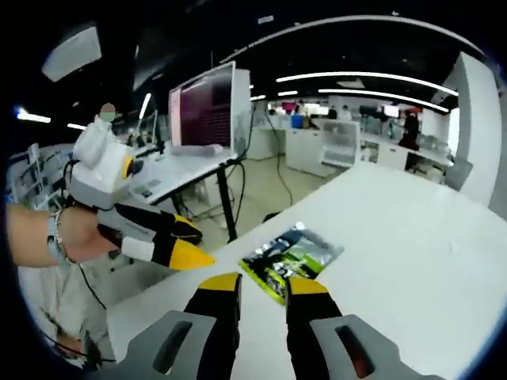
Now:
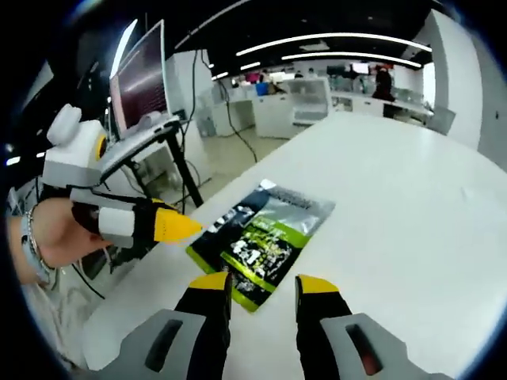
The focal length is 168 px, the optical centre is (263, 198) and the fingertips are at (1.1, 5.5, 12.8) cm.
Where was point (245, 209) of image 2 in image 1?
[284, 241]
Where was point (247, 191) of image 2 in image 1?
[285, 229]
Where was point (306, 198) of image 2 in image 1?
[326, 241]
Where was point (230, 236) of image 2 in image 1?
[271, 259]
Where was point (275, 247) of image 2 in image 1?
[300, 270]
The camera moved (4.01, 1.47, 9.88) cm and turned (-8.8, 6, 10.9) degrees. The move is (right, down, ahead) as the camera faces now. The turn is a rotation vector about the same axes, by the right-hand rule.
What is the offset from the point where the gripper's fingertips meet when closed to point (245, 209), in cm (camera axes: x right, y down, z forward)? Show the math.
Same point in image 1: (284, 241)
Lens distortion: small
Without the rotation = (284, 241) rotated by (8.8, -6, -10.9) degrees = (271, 211)
Disparity in x = 271 - 245 = 26 px
Pixels from centre = 271 - 263 = 8 px
Depth = (focal length * move right - pixels from centre * move ahead) / disparity = (168 * 4.01 - 8 * 9.88) / 26 = (673.68 - 79.04) / 26 = 594.64 / 26 = 22.9 cm
Right of the camera = (x - centre x) * depth / focal length = (245 - 263) * 22.9 / 168 = -2.5 cm
Down from the camera = (y - centre y) * depth / focal length = (209 - 198) * 22.9 / 168 = 1.5 cm
From the fingertips = (right, down, depth) - fingertips = (-2.5, 1.5, 22.9) - (1.1, 5.5, 12.8) = (-3.6, -4.0, 10.1) cm
Between the fingers? no
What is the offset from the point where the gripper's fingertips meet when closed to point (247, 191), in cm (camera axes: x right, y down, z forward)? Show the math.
Same point in image 1: (285, 229)
Lens distortion: small
Without the rotation = (285, 229) rotated by (8.8, -6, -10.9) degrees = (270, 200)
Disparity in x = 270 - 247 = 23 px
Pixels from centre = 270 - 263 = 7 px
Depth = (focal length * move right - pixels from centre * move ahead) / disparity = (168 * 4.01 - 7 * 9.88) / 23 = (673.68 - 69.16) / 23 = 604.52 / 23 = 26.3 cm
Right of the camera = (x - centre x) * depth / focal length = (247 - 263) * 26.3 / 168 = -2.5 cm
Down from the camera = (y - centre y) * depth / focal length = (191 - 198) * 26.3 / 168 = -1.1 cm
From the fingertips = (right, down, depth) - fingertips = (-2.5, -1.1, 26.3) - (1.1, 5.5, 12.8) = (-3.6, -6.6, 13.5) cm
Between the fingers? no
